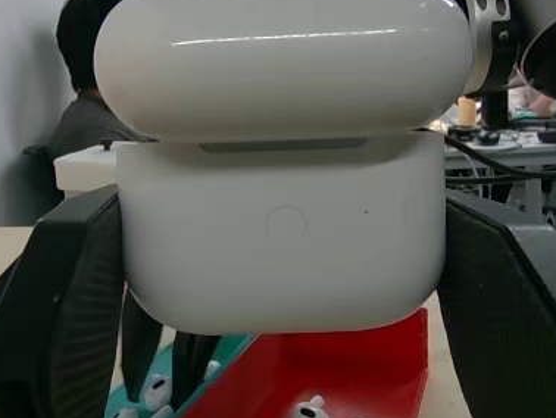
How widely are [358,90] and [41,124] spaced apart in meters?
1.07

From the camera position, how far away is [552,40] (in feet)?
0.93

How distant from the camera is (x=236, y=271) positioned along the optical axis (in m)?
0.09

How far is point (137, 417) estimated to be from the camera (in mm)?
231

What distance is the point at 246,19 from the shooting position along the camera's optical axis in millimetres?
73

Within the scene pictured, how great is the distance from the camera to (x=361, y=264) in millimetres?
84

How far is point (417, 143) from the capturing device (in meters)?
0.08

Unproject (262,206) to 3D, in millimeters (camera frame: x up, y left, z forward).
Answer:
(0, 2, 83)

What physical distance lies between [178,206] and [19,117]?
3.319 ft

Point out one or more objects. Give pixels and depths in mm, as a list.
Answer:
- white case [281,156]: 83 mm

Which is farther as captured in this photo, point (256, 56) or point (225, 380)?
point (225, 380)

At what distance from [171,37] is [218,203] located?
0.080 feet

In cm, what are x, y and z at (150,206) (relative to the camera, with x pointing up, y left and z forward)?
(0.0, 1.9, 8.4)

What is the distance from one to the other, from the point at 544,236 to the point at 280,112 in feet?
0.12

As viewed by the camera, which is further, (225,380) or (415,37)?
(225,380)

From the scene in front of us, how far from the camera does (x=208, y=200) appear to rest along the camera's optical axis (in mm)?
83

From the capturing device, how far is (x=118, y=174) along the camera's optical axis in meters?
0.09
